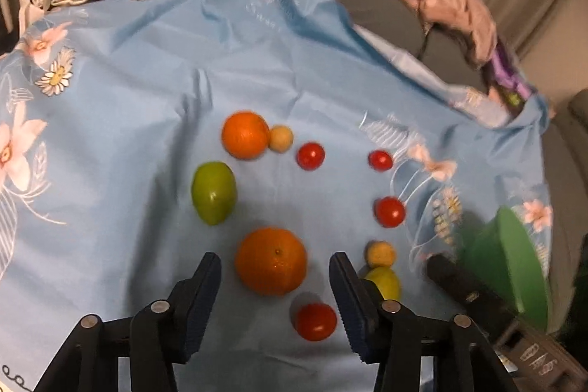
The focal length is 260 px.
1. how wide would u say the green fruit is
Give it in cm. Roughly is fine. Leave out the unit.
3
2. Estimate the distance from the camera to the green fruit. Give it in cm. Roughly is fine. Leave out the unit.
17
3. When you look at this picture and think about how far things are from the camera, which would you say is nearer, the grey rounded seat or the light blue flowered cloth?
light blue flowered cloth
